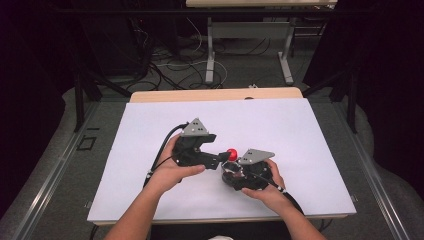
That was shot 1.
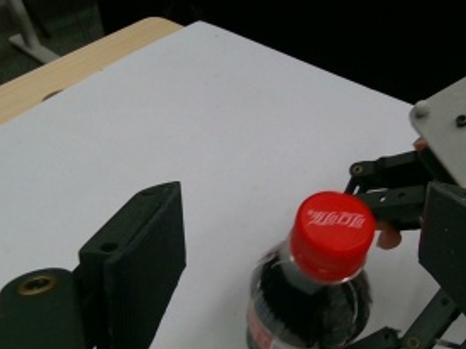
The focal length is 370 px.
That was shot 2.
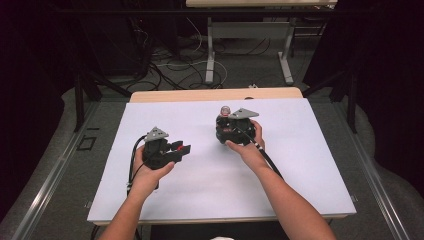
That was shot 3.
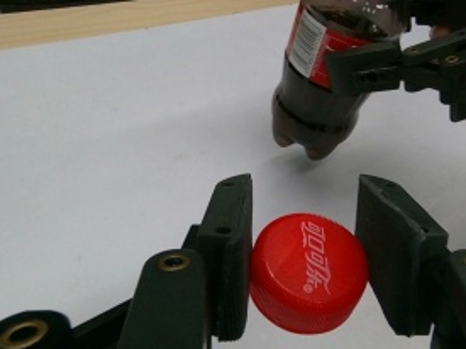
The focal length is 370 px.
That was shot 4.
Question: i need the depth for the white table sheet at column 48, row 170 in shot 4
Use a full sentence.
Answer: The estimated depth of the white table sheet at column 48, row 170 in shot 4 from the camera is 0.252 meters.

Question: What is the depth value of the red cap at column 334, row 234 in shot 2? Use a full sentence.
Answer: The distance from the camera to the red cap at column 334, row 234 in shot 2 is 0.138 meters.

